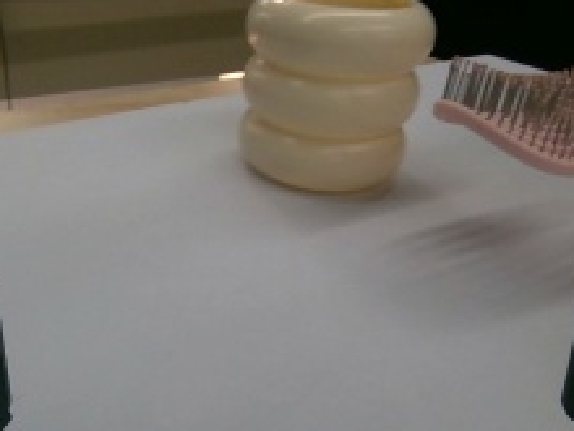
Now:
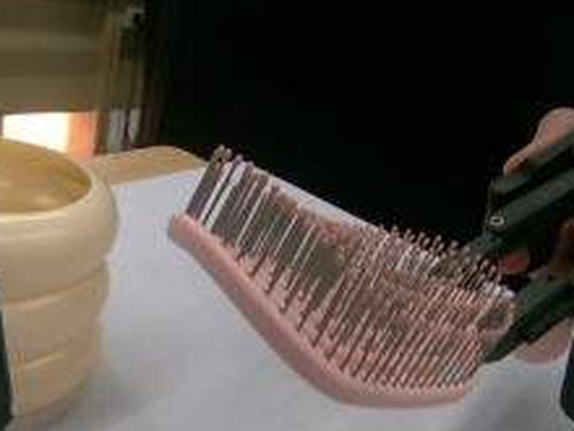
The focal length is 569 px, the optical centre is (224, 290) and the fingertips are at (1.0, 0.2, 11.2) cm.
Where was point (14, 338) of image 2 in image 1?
[347, 121]
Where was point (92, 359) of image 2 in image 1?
[397, 158]
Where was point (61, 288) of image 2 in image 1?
[387, 79]
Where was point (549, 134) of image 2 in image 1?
out of view
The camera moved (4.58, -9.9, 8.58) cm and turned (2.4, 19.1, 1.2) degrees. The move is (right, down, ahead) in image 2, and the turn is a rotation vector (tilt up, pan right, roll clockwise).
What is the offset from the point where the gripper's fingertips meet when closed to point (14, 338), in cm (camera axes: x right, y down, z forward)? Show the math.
Match in image 1: (347, 121)
Lens distortion: small
With the camera's turn undone = (347, 121) rotated by (-2.4, -19.1, -1.2) degrees = (152, 149)
Disparity in y = 149 − 338 = -189 px
Pixels from centre = 149 − 290 = -141 px
Depth = (focal length × move down − pixels from centre × move ahead) / disparity = (569 × (-9.9) − (-141) × 8.58) / (-189) = (-5633.1 − (-1209.78)) / (-189) = -4423.32 / (-189) = 23.4 cm
Right of the camera = (x − centre x) × depth / focal length = (14 − 224) × 23.4 / 569 = -8.6 cm
Down from the camera = (y − centre y) × depth / focal length = (338 − 290) × 23.4 / 569 = 2.0 cm
Offset = (right, down, depth) − fingertips = (-8.6, 2.0, 23.4) − (1.0, 0.2, 11.2) = (-9.6, 1.8, 12.2) cm
If I closed now, would that point be between the fingertips? no
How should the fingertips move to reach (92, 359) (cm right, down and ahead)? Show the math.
Match in image 1: (397, 158)
Lens distortion: small
With the camera's turn undone = (397, 158) rotated by (-2.4, -19.1, -1.2) degrees = (199, 187)
Disparity in y = 187 − 359 = -172 px
Pixels from centre = 187 − 290 = -103 px
Depth = (focal length × move down − pixels from centre × move ahead) / disparity = (569 × (-9.9) − (-103) × 8.58) / (-172) = (-5633.1 − (-883.74)) / (-172) = -4749.36 / (-172) = 27.6 cm
Right of the camera = (x − centre x) × depth / focal length = (92 − 224) × 27.6 / 569 = -6.4 cm
Down from the camera = (y − centre y) × depth / focal length = (359 − 290) × 27.6 / 569 = 3.3 cm
Offset = (right, down, depth) − fingertips = (-6.4, 3.3, 27.6) − (1.0, 0.2, 11.2) = (-7.4, 3.1, 16.4) cm
If I closed now, would that point be between the fingertips? no
